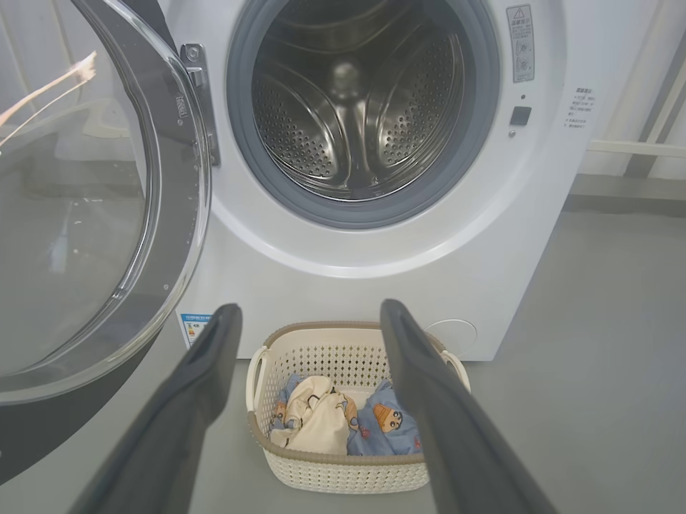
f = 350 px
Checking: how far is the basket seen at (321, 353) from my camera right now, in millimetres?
Approximately 608 mm.
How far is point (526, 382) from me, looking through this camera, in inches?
26.7 in from the camera.
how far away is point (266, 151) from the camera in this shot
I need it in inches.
Looks like 18.0 in.
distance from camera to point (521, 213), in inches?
The depth is 20.1 in.
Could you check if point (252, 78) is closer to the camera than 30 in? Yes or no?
yes
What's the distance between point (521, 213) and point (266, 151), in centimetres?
It's about 36.3 cm.
